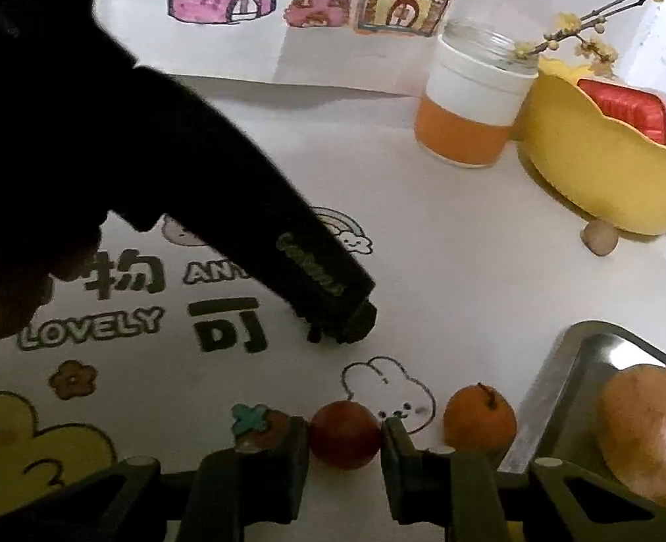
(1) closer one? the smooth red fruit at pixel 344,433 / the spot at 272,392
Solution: the smooth red fruit at pixel 344,433
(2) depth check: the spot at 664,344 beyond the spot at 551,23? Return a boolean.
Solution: false
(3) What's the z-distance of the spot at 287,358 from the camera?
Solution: about 20 centimeters
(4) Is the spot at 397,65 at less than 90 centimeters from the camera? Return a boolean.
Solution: true
